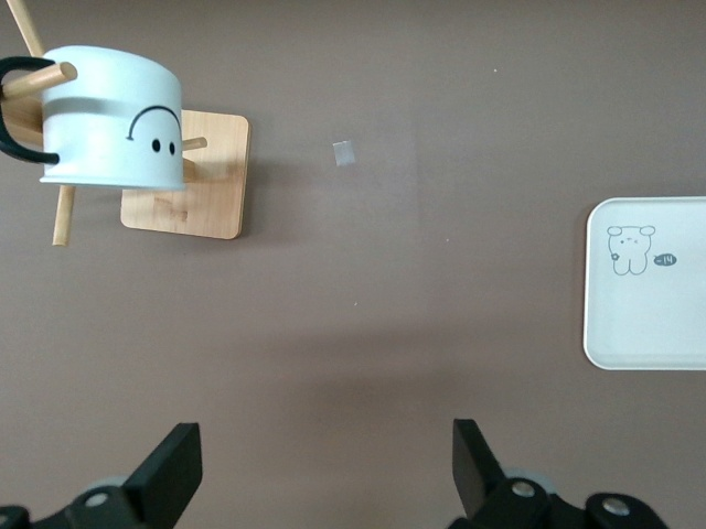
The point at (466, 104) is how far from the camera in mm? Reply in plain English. Roughly 543 millimeters from the viewpoint.
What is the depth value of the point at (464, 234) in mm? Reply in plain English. Maybe 555 millimeters.
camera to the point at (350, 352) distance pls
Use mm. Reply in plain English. About 573 millimeters.
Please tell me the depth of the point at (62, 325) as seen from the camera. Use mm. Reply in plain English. Its depth is about 592 millimeters.
